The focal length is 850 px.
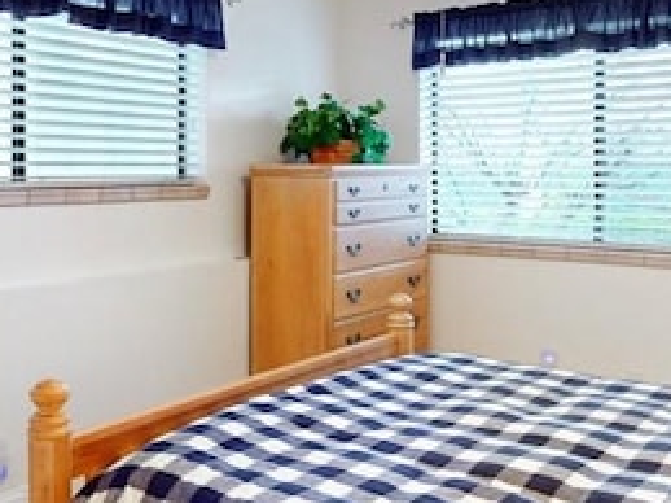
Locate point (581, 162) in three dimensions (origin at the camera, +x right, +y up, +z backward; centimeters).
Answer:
(119, 43, -401)

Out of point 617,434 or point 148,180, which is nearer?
point 617,434

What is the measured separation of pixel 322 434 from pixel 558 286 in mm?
2235

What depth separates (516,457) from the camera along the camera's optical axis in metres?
1.90

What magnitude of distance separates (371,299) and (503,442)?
6.64 ft

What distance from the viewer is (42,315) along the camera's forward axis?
3.30 m

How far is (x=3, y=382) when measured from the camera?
320 centimetres

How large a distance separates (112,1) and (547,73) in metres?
2.03

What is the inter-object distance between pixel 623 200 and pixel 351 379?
6.45 ft

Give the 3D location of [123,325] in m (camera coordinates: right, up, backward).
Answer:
(-0.88, -0.31, -3.60)

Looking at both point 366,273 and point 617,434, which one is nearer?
point 617,434

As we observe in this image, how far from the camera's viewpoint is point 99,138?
3.61 m

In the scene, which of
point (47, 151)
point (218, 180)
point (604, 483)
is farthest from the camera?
point (218, 180)

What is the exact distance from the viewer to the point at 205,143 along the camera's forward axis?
4008 mm

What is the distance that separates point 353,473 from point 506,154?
2.76 metres

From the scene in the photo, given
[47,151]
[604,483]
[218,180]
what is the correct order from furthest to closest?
[218,180]
[47,151]
[604,483]

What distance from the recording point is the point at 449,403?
2.35 metres

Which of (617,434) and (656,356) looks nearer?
(617,434)

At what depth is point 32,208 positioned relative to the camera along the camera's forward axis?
3.31 metres

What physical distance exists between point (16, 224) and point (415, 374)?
1.64 m

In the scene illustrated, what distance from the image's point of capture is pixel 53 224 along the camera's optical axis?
3.38m

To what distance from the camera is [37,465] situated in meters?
1.96

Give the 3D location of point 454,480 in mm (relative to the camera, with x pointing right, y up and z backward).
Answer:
(257, -489, -1796)
